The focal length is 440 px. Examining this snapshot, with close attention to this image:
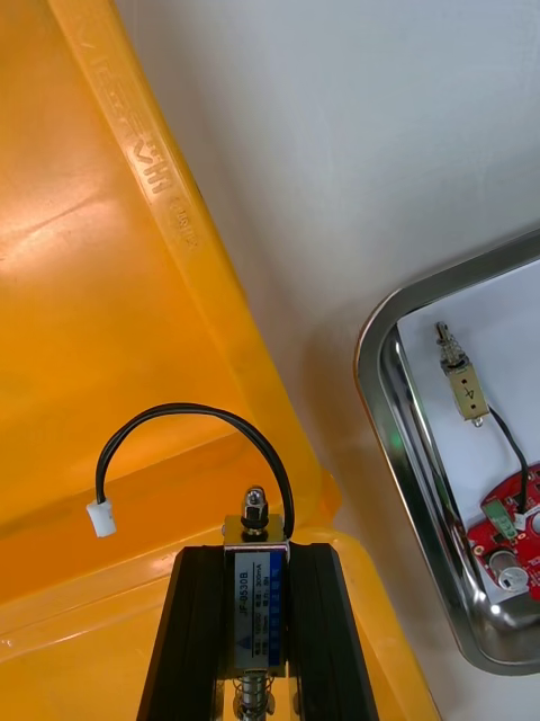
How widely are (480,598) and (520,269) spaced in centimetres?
20.3

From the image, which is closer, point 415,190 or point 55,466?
point 415,190

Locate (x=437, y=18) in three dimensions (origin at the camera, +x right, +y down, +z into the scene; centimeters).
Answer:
(7.5, -14.0, 18.5)

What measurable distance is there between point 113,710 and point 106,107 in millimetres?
375

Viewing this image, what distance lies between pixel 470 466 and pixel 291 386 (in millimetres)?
114

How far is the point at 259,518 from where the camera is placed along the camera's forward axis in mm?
102

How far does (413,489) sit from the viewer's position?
0.723 ft

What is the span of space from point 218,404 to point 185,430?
25 millimetres

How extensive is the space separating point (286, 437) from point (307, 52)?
6.39 inches

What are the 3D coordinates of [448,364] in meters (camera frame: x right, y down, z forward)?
(0.096, 0.008, 0.223)

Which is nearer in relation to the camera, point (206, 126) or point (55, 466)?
point (206, 126)

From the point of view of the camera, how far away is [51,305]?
0.219 m

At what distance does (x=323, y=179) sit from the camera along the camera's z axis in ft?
0.668

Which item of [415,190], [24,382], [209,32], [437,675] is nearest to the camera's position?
[209,32]

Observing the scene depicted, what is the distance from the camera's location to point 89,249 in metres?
0.211

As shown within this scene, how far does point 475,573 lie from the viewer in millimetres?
269

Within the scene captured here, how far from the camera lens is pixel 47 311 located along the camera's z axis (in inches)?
8.65

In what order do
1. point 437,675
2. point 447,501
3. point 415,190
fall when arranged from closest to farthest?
point 415,190 → point 447,501 → point 437,675

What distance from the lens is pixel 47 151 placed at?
197 millimetres

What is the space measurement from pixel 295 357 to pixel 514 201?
5.06 inches

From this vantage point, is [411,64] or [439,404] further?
[439,404]

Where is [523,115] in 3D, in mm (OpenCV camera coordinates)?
(119, -105, 197)

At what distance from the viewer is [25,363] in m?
0.228
